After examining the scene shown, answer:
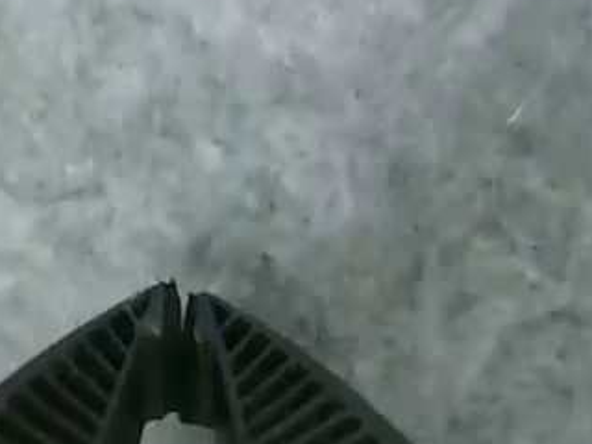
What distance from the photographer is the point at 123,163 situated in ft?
0.427

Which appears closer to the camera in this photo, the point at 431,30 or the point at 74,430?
the point at 74,430

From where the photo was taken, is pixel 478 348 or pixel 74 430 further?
pixel 478 348

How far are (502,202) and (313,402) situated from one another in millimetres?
52

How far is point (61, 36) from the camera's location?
0.423 feet

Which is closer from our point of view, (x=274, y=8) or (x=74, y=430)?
(x=74, y=430)

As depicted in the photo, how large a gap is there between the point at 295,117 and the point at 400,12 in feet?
0.079

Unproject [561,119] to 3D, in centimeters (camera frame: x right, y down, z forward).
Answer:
(4.2, -1.7, 13.8)

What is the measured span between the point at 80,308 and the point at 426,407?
0.184 ft

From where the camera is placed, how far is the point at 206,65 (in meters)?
0.132

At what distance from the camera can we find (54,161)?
12.9 centimetres

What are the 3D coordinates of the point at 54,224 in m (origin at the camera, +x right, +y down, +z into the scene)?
(-0.038, 0.001, 0.129)

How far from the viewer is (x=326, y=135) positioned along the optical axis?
0.439 feet

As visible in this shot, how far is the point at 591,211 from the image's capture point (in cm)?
13.9

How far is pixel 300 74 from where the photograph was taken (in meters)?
0.133

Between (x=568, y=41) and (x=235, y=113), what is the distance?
0.179ft

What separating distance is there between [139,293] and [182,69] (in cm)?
3.6

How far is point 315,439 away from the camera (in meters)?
0.097

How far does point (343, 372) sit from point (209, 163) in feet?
0.127

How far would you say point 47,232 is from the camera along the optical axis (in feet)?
0.422

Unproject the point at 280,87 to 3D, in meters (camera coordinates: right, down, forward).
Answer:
(-0.002, -0.021, 0.133)
